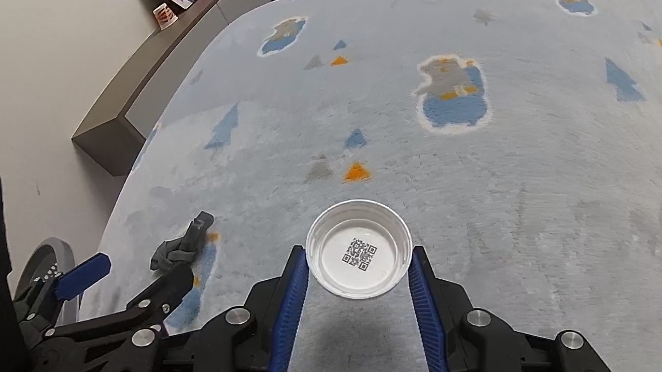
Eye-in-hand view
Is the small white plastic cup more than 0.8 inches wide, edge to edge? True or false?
true

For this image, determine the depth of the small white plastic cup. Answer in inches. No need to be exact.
5

